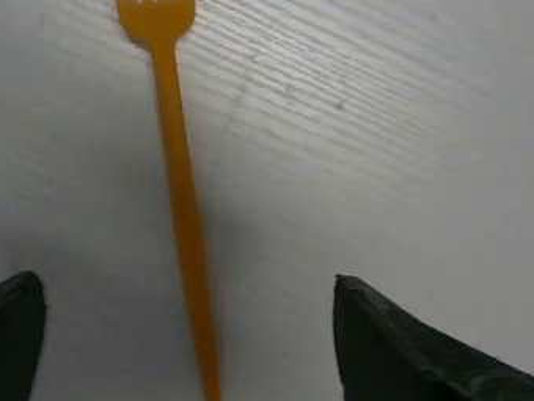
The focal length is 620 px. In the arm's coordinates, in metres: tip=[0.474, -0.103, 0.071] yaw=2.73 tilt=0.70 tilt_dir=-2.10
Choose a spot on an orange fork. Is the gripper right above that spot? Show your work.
Orange fork: pixel (154, 10)
Going straight down, the gripper lands at: (175, 238)
Error right in the picture ≈ -0.006 m
Error up in the picture ≈ 0.071 m
Picture right, in the arm's axes = (cos(yaw), sin(yaw)) = (cos(2.73), sin(2.73)) = (-0.916, 0.400)
Picture up, in the arm's axes = (-sin(yaw), cos(yaw)) = (-0.400, -0.916)
Move = error right × picture right + error up × picture up = -0.006 × (-0.916, 0.400) + 0.071 × (-0.400, -0.916) = (-0.023, -0.067) m
Goal = tip + move = (0.474, -0.103) + (-0.023, -0.067) = (0.451, -0.170) m
Length of the move = √((-0.023)² + (-0.067)²) = 0.071 m
Lined up (within 0.02 m)? 0.071 ≥ 0.02, so no
